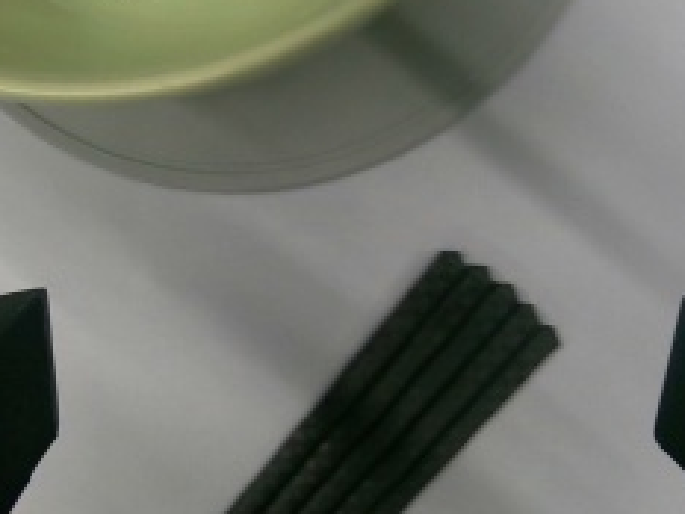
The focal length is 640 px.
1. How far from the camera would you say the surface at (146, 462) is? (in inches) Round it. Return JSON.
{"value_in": 6}
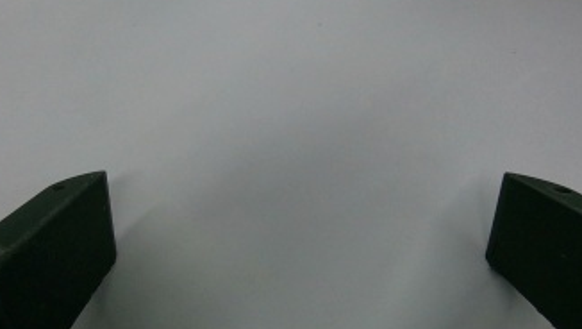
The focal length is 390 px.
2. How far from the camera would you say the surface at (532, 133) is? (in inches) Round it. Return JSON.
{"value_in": 5}
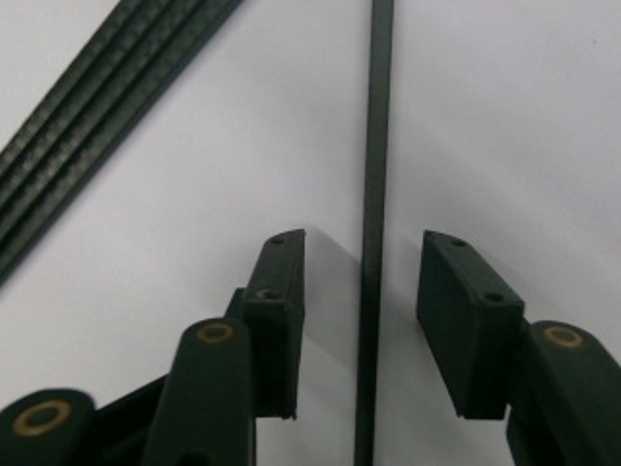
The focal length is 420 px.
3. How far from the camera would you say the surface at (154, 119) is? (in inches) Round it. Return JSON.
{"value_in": 5}
